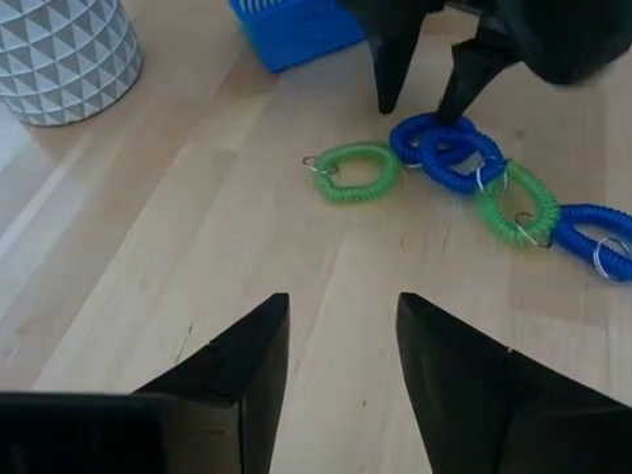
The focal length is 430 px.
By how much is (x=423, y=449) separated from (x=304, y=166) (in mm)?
186

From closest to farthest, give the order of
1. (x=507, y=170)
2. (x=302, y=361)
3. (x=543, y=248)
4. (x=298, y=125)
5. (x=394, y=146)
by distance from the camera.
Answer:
(x=302, y=361) < (x=543, y=248) < (x=507, y=170) < (x=394, y=146) < (x=298, y=125)

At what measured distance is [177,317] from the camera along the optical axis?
0.242 meters

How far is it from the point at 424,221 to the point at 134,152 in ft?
0.730

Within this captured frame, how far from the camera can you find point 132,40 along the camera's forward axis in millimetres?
362

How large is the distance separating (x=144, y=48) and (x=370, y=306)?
0.340 m

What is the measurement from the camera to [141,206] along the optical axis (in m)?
0.293

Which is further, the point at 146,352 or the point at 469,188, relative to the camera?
the point at 469,188

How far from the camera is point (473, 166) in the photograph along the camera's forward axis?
0.277 meters

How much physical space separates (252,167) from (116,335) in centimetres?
14.0

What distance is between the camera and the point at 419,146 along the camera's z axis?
27.7 centimetres

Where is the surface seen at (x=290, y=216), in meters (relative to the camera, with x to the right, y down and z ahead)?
(-0.017, -0.013, 0.274)

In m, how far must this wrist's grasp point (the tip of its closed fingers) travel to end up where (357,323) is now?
0.124

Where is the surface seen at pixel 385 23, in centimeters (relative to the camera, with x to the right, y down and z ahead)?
(4.2, -13.2, 26.5)

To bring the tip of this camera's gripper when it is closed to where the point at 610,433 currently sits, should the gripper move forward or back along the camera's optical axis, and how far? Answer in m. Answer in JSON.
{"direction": "back", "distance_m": 0.066}

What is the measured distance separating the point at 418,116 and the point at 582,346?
17.2cm

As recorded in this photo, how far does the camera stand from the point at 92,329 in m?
0.243

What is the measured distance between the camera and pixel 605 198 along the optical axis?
0.839ft

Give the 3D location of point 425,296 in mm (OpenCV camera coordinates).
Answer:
(59, 33, 234)

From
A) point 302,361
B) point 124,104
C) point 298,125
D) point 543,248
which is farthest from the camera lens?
point 124,104

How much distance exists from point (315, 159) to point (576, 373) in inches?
7.67

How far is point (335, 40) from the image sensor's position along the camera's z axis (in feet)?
1.153

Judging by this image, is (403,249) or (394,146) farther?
(394,146)

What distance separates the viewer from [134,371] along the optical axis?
0.227m

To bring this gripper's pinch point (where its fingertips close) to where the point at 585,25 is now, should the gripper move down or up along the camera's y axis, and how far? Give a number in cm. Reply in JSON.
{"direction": "up", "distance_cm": 11.0}

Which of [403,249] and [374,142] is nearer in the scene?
[403,249]

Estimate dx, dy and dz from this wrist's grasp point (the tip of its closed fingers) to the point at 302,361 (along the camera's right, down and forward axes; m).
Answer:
(-0.013, 0.044, 0.111)
